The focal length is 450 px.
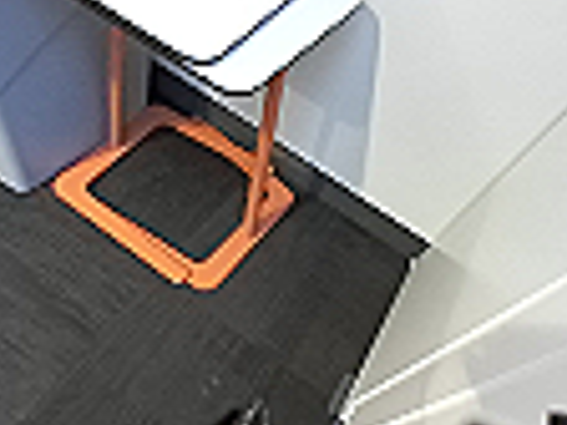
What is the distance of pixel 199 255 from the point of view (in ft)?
3.913

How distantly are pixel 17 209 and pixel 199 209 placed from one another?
434 mm

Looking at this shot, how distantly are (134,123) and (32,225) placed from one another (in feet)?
1.389

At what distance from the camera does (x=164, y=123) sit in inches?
56.17

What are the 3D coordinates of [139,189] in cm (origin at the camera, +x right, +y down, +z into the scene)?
(-39.0, -6.1, 127.1)

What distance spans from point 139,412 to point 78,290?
313 millimetres

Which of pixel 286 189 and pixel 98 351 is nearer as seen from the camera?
pixel 98 351

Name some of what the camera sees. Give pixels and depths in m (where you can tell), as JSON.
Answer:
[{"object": "pale blue-grey block", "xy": [2, 83]}, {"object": "orange-framed side table", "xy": [194, 209], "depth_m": 1.280}]

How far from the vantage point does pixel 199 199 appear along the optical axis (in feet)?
4.276

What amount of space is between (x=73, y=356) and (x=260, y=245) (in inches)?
20.57

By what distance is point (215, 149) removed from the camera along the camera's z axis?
1428mm

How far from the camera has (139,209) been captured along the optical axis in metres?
1.231

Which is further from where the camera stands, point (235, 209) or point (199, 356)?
point (235, 209)

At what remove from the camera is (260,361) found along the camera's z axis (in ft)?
3.503

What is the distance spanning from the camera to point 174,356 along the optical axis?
1.028 meters

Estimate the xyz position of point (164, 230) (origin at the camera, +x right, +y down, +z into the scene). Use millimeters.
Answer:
(-308, 47, 1212)

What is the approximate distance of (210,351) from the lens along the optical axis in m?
1.055

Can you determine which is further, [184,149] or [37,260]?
[184,149]
